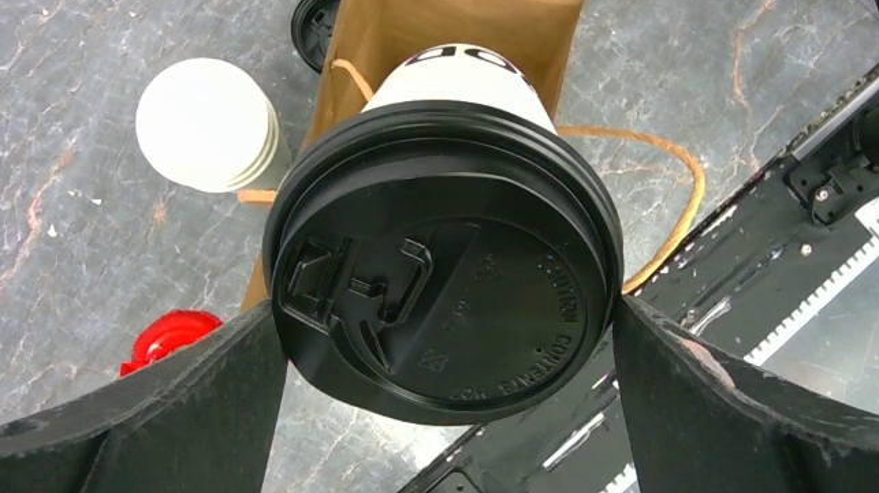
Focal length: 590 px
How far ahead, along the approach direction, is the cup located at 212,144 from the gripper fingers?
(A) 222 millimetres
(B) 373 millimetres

(A)

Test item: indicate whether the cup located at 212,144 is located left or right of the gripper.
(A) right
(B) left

(B)

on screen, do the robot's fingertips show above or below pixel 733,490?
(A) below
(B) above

(B)

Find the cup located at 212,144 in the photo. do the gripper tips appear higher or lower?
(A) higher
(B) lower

(B)

